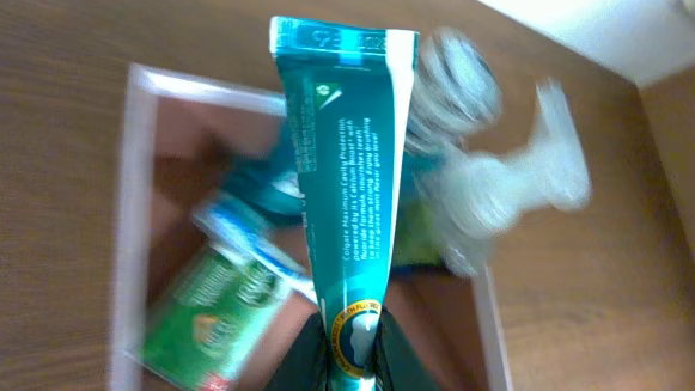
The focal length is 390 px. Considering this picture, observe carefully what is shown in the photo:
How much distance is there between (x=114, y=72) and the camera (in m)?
0.242

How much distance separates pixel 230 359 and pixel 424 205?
0.437 ft

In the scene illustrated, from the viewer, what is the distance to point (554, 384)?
1.251 feet

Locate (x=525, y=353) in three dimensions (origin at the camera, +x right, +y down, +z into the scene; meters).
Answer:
(0.174, 0.154, 0.372)

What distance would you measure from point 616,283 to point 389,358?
565 millimetres

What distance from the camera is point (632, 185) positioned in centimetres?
62.5

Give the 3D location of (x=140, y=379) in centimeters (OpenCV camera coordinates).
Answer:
(-10.8, 9.7, 20.4)

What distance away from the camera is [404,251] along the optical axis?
236mm

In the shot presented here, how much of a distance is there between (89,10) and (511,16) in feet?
1.715

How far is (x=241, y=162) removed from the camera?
0.805 ft

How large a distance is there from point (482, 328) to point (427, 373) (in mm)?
190

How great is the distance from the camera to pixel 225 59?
28.6 cm

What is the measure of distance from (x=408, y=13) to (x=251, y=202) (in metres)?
0.312

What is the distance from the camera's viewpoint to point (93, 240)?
212mm

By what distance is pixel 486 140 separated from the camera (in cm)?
43.5

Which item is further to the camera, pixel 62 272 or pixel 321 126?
pixel 62 272

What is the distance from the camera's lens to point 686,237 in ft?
2.265

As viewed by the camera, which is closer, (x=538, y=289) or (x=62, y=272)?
(x=62, y=272)

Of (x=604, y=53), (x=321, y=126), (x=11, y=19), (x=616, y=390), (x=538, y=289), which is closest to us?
(x=321, y=126)

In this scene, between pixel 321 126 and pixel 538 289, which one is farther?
pixel 538 289

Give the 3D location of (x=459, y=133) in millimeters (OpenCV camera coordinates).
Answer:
(40, -22, 136)

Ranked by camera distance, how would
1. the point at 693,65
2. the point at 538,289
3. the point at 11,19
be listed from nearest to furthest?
the point at 11,19
the point at 538,289
the point at 693,65

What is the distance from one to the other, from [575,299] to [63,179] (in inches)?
19.52
